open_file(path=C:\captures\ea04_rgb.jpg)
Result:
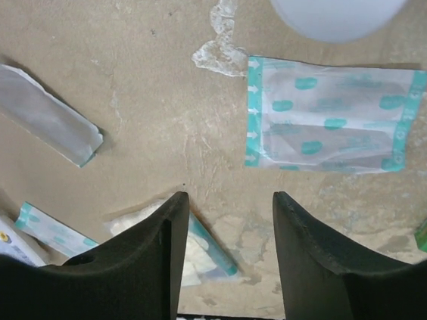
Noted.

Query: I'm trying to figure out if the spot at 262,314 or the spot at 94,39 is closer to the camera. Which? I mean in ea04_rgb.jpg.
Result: The spot at 94,39
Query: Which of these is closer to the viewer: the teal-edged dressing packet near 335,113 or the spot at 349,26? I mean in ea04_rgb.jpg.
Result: The spot at 349,26
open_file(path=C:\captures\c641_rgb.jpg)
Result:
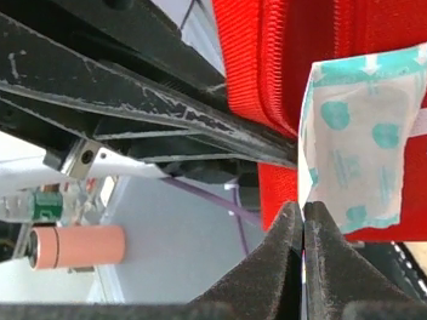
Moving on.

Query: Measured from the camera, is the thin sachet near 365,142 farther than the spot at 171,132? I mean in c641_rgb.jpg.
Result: No
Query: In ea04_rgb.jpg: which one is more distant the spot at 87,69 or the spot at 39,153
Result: The spot at 39,153
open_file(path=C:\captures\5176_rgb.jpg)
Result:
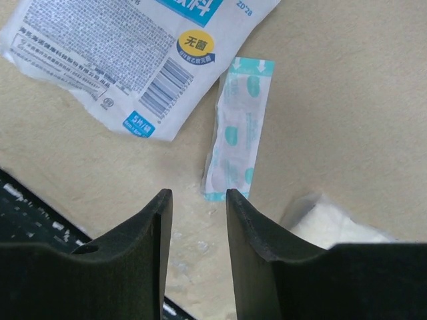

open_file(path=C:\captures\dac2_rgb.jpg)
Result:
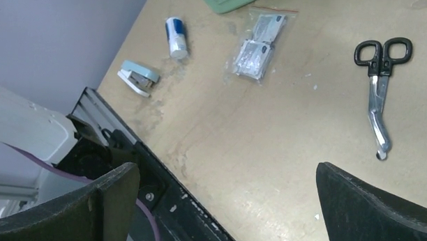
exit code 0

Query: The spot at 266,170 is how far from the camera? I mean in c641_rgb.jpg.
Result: Roughly 206 millimeters
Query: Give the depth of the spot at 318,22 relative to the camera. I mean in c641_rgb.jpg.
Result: Roughly 128 millimeters
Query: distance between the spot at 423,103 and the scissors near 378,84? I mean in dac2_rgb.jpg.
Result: Roughly 52 millimeters
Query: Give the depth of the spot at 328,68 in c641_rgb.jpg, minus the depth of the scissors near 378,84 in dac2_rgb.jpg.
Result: -219 millimeters
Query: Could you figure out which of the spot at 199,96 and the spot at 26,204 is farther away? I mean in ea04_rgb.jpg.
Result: The spot at 26,204
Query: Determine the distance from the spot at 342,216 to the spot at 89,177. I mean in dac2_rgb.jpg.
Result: Roughly 433 millimeters
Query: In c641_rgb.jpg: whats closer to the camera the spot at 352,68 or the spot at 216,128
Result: The spot at 352,68
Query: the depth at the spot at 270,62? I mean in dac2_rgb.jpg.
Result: Roughly 450 millimeters
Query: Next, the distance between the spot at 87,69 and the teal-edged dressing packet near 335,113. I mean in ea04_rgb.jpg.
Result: Roughly 152 millimeters
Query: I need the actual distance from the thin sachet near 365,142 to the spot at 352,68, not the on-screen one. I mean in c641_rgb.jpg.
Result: Roughly 23 millimeters
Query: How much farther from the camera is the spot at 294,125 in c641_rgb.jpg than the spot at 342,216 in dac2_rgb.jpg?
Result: 44 millimeters
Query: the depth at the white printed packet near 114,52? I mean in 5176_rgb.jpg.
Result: Roughly 141 millimeters
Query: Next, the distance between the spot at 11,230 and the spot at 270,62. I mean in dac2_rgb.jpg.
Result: Roughly 418 millimeters
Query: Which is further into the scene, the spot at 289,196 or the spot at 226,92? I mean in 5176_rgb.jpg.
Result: The spot at 289,196
